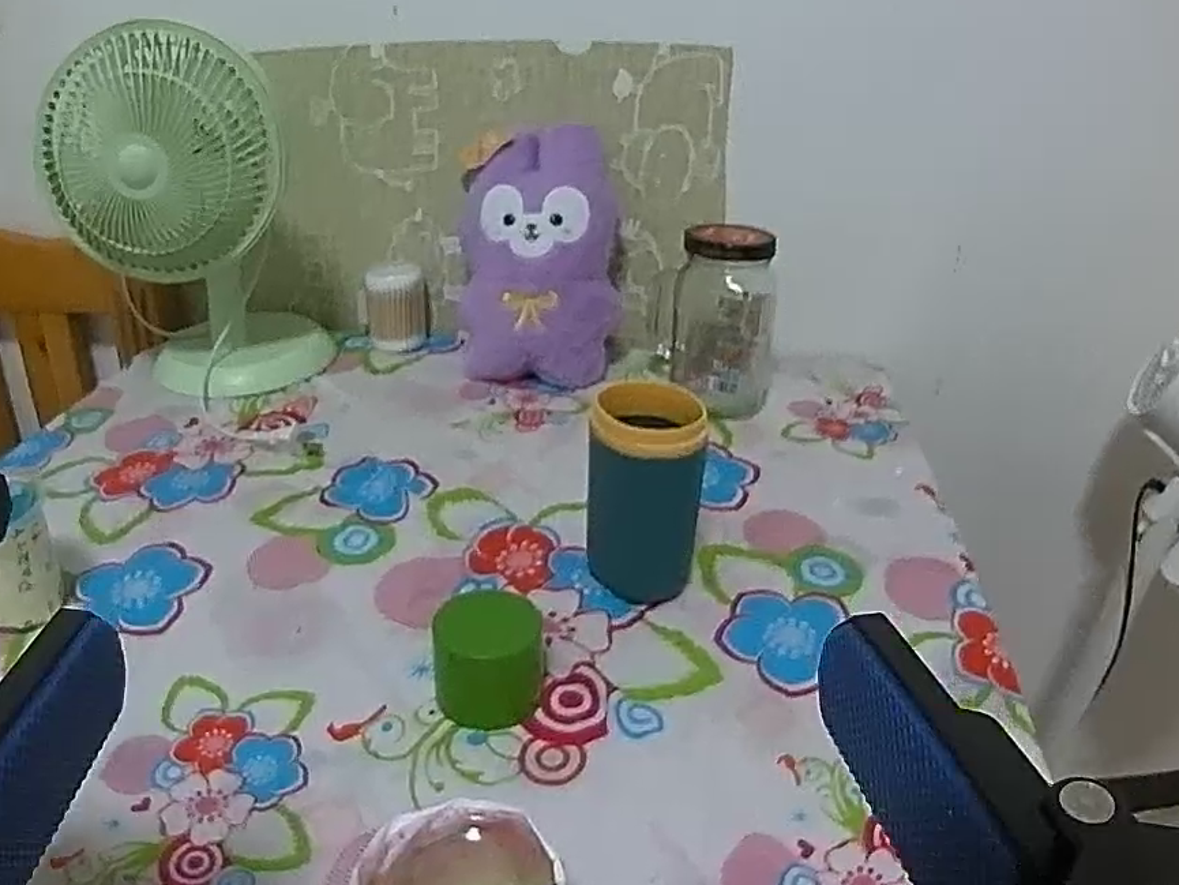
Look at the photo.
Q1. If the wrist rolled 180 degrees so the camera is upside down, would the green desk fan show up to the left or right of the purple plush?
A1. right

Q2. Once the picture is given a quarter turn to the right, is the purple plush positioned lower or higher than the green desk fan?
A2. lower

